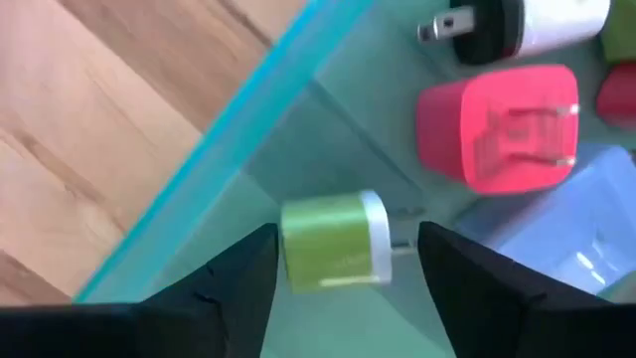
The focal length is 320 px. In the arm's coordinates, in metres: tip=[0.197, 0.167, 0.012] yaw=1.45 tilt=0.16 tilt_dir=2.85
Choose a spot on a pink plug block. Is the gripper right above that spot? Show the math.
Pink plug block: pixel (501, 125)
Where the gripper would land: (356, 233)
Offset right in the picture ≈ 0.038 m
Offset up in the picture ≈ 0.037 m
Picture right, in the arm's axes = (cos(yaw), sin(yaw)) = (cos(1.45), sin(1.45)) = (0.121, 0.993)
Picture up, in the arm's axes = (-sin(yaw), cos(yaw)) = (-0.993, 0.121)
Move = offset right * picture right + offset up * picture up = 0.038 * (0.121, 0.993) + 0.037 * (-0.993, 0.121) = (-0.032, 0.042) m
Goal = tip + move = (0.197, 0.167) + (-0.032, 0.042) = (0.165, 0.209) m
Distance to move = sqrt((-0.032)^2 + 0.042^2) = 0.053 m
Lined up (within 0.02 m)? 0.053 >= 0.02, so no
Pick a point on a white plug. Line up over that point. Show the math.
White plug: pixel (522, 24)
Where the gripper would land: (356, 233)
Offset right in the picture ≈ 0.046 m
Offset up in the picture ≈ 0.066 m
Picture right, in the arm's axes = (cos(yaw), sin(yaw)) = (cos(1.45), sin(1.45)) = (0.121, 0.993)
Picture up, in the arm's axes = (-sin(yaw), cos(yaw)) = (-0.993, 0.121)
Move = offset right * picture right + offset up * picture up = 0.046 * (0.121, 0.993) + 0.066 * (-0.993, 0.121) = (-0.060, 0.054) m
Goal = tip + move = (0.197, 0.167) + (-0.060, 0.054) = (0.137, 0.221) m
Distance to move = sqrt((-0.060)^2 + 0.054^2) = 0.081 m
Lined up before the move (within 0.02 m)? 0.081 >= 0.02, so no
